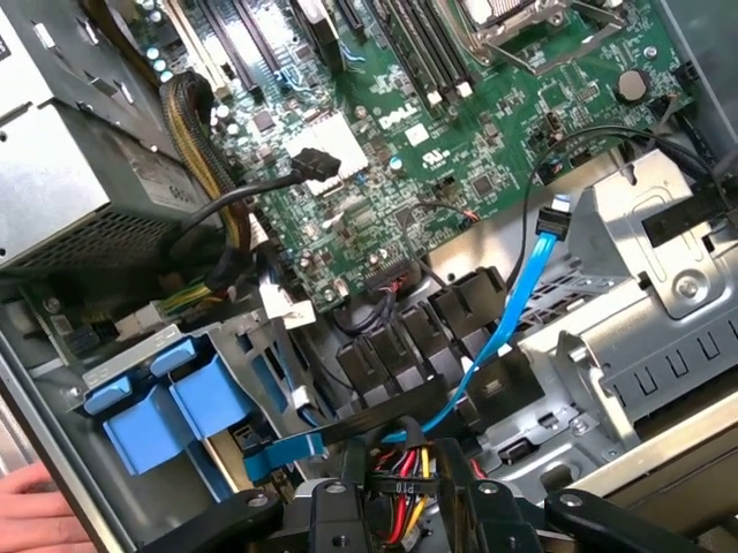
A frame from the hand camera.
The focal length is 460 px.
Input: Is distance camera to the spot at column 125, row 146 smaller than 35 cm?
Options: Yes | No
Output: Yes
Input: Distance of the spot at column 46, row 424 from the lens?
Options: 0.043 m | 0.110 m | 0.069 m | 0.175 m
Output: 0.175 m
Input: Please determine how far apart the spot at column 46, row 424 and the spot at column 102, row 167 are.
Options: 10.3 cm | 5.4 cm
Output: 10.3 cm
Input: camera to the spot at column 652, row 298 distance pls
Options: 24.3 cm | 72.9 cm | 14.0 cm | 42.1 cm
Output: 24.3 cm
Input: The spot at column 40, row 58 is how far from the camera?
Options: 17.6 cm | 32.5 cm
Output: 17.6 cm
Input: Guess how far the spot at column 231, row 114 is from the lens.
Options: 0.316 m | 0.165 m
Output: 0.316 m
